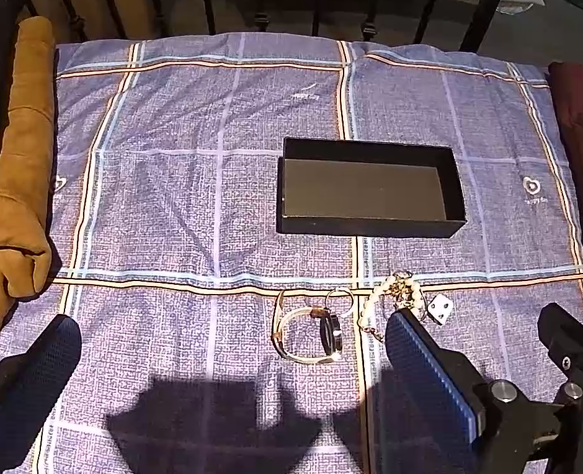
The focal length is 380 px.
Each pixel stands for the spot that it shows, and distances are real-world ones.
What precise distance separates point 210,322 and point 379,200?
227 millimetres

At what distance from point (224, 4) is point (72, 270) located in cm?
128.6

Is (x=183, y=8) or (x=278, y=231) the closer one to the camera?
(x=278, y=231)

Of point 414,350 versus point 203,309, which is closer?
point 414,350

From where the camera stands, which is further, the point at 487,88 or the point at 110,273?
the point at 487,88

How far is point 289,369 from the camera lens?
343 mm

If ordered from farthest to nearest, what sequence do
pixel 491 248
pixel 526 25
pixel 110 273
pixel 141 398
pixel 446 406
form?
pixel 526 25
pixel 491 248
pixel 110 273
pixel 141 398
pixel 446 406

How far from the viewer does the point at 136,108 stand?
0.444 metres

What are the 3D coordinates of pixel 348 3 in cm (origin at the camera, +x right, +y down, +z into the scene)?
(24.7, -86.7, 123.4)

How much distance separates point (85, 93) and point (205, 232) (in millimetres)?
285

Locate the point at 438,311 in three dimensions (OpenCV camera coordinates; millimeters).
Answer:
(155, 79, 375)

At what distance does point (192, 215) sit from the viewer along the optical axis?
1.303ft

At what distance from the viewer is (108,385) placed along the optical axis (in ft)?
1.035

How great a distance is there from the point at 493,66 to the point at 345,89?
285 millimetres

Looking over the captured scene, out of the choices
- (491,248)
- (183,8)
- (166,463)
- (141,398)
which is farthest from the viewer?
(183,8)

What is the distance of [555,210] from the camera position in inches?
16.55

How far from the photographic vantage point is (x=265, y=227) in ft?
1.315

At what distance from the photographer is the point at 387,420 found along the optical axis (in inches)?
12.78

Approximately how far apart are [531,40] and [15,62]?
1.890m

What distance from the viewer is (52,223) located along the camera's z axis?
37.7 centimetres

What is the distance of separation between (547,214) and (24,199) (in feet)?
2.033

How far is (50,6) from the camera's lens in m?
0.636

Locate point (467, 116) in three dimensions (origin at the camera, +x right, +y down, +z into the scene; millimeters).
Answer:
(254, -162, 477)
